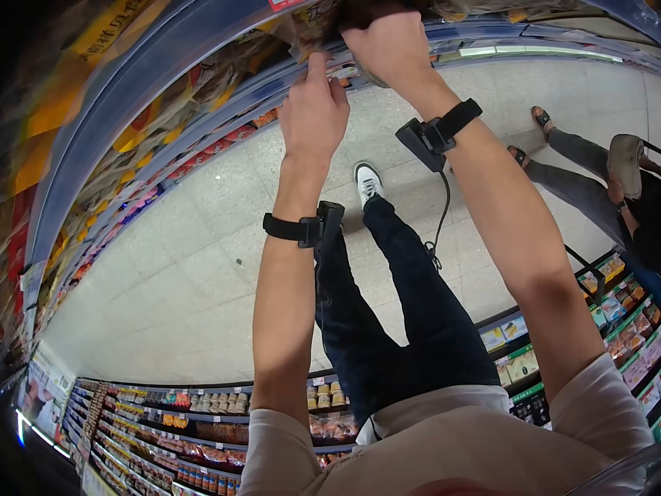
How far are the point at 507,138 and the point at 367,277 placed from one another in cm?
105.1

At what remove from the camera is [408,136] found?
0.279 metres

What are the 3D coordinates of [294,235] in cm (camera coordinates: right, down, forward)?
(-4.1, -1.5, 29.1)

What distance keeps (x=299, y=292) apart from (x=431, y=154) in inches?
8.94

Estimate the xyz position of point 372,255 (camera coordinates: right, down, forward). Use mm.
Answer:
(220, 38, 1309)

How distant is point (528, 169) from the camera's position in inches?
34.67

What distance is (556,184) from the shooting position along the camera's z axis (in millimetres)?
733

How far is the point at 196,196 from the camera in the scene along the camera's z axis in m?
1.106

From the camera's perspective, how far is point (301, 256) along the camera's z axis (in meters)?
0.293

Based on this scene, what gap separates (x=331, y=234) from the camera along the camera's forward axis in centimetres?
33.9

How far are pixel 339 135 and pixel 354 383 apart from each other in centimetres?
50.1

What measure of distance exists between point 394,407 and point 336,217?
37.7 cm

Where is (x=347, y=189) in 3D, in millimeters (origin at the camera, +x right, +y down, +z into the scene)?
(74, -269, 1142)

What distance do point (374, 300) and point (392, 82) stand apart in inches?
53.65

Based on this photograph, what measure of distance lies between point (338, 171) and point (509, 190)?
0.921 meters

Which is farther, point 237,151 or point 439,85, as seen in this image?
point 237,151

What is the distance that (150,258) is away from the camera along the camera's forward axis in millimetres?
1290

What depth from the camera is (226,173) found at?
1068 millimetres

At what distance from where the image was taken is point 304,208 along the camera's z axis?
28.4 centimetres
